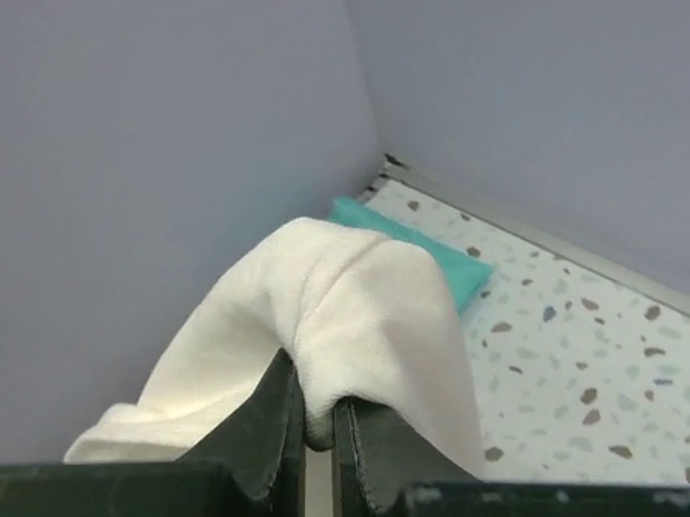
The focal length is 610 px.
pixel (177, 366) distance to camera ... 15.7 cm
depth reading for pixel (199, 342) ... 15.3 cm
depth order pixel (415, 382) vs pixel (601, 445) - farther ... pixel (601, 445)
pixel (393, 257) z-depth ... 14.1 cm
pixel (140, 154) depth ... 61.9 cm
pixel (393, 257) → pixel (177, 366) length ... 6.4 cm
